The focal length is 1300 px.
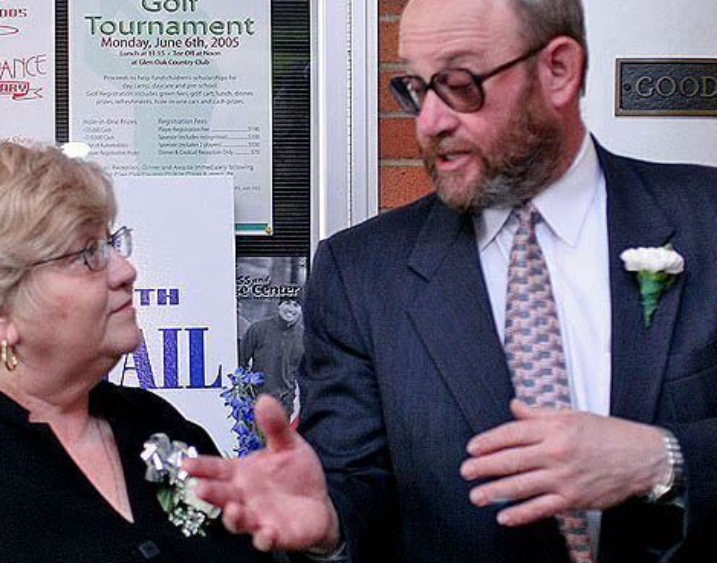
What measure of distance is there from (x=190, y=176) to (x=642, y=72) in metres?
1.10

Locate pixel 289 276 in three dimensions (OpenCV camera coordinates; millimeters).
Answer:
(-173, -13, 3273)

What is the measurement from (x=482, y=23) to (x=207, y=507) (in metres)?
0.90

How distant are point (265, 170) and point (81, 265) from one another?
114 centimetres

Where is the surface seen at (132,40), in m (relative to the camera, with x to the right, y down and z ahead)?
(-0.56, -0.60, 3.25)

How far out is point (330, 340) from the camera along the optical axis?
217 centimetres

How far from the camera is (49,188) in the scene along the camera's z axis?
2.17m

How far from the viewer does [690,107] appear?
9.84 ft

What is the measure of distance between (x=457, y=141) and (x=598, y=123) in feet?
3.33

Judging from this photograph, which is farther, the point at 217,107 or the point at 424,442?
the point at 217,107

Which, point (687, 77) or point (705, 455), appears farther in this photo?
point (687, 77)

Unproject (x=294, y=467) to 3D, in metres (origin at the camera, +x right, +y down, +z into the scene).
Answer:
(-0.09, 0.27, 1.88)

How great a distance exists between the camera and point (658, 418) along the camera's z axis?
197 centimetres

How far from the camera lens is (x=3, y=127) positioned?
3.23 metres

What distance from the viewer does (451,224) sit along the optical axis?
2.18m

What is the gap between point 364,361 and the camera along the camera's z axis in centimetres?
214

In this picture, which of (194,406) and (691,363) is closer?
(691,363)

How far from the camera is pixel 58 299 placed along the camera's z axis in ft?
7.07

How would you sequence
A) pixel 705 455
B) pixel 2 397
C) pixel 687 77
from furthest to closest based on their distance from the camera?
1. pixel 687 77
2. pixel 2 397
3. pixel 705 455

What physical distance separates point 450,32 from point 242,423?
129 centimetres

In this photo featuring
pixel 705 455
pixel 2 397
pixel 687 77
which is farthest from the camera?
pixel 687 77

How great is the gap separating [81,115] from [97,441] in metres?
1.23

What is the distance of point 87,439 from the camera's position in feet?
7.32
